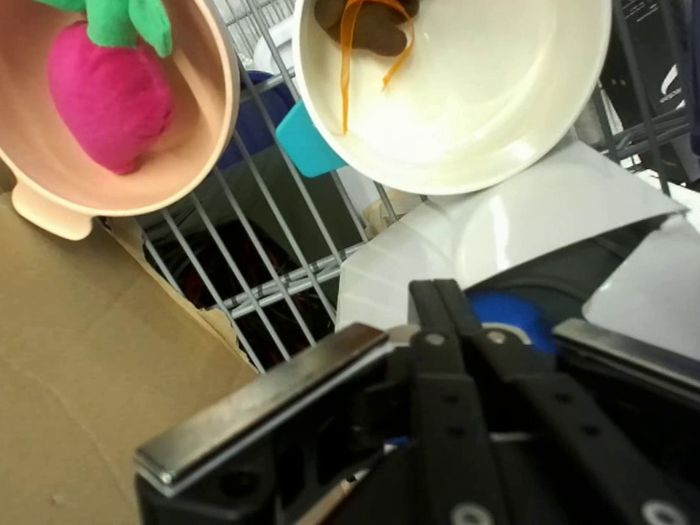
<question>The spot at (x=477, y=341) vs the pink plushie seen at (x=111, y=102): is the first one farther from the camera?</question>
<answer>No.</answer>
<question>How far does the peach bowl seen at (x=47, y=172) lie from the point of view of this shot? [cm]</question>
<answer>25.6 centimetres.</answer>
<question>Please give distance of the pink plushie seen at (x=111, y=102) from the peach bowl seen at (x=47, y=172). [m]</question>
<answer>0.058 metres.</answer>
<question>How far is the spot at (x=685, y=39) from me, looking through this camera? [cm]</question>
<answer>25.9 centimetres.</answer>
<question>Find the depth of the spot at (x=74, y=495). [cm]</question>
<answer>21.7 centimetres.</answer>
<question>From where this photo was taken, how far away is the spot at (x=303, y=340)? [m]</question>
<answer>0.341 metres.</answer>
